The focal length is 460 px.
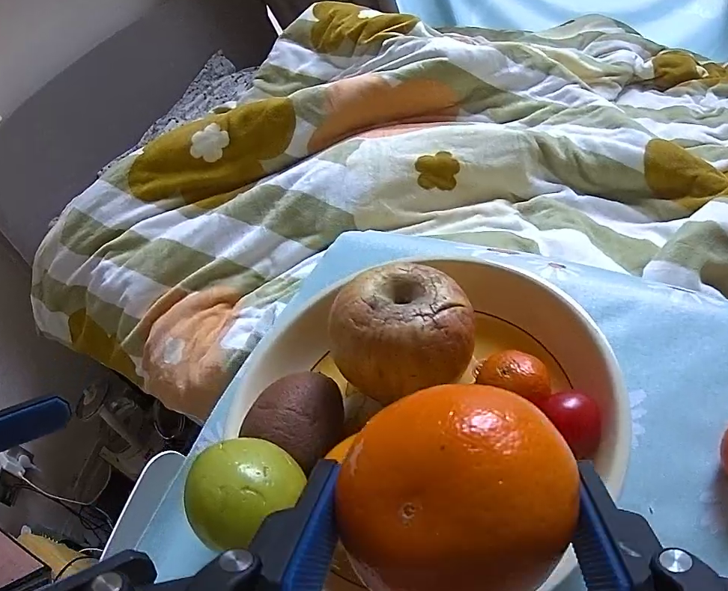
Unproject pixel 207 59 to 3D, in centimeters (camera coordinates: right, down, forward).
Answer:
(-50.6, -72.8, 122.8)

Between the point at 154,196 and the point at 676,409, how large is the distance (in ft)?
2.827

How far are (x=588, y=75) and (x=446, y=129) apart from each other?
36.3cm

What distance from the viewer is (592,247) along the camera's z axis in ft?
1.571

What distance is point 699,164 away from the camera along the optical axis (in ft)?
1.615

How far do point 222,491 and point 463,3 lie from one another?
153.6cm

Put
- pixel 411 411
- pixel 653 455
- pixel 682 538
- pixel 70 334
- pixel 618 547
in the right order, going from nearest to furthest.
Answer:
1. pixel 618 547
2. pixel 411 411
3. pixel 682 538
4. pixel 653 455
5. pixel 70 334

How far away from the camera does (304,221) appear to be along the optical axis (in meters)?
0.689

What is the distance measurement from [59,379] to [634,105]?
58.45 inches

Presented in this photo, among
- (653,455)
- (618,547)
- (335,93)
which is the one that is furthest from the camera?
(335,93)

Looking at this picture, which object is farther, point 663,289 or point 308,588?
point 663,289

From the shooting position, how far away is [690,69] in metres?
0.726

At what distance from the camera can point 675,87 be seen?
2.375 feet

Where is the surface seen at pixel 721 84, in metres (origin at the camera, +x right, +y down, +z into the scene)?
(0.695, -0.478, 0.662)

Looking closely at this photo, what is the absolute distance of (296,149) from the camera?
2.604 ft

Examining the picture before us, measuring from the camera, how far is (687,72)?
2.371 feet

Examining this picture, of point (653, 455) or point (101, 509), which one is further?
point (101, 509)

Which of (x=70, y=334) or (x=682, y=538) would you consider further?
(x=70, y=334)

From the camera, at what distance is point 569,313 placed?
8.36 inches

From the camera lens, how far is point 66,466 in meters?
1.066

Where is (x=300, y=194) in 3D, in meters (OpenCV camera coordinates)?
(-0.101, -0.157, 0.698)

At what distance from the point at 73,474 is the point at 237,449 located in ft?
4.268

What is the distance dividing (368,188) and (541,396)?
528mm
